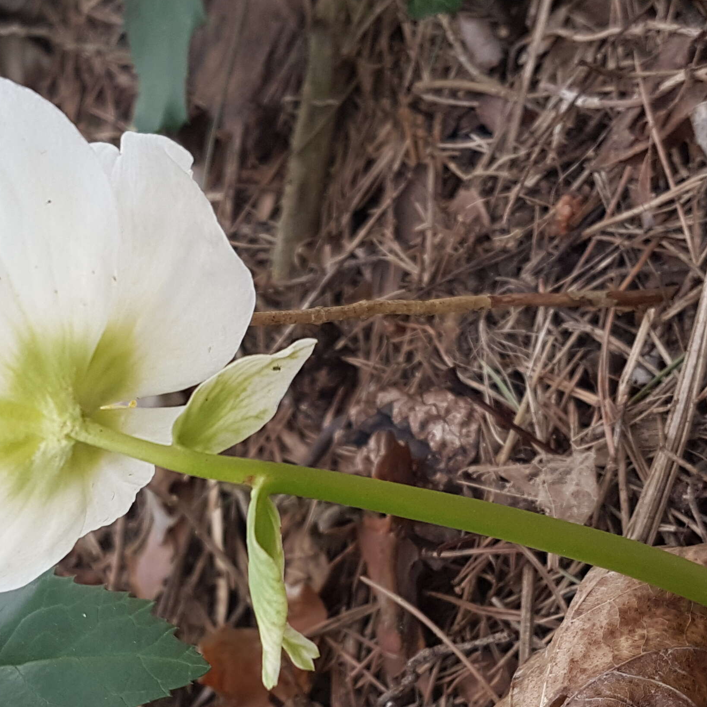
To grasp the thin brown twig at 462,305, the gripper must open about 0.2 centimeters.
In terms of distance to the camera, between the thin brown twig at 462,305 and the thick green stem at 492,524 the larger belongs to the thin brown twig.
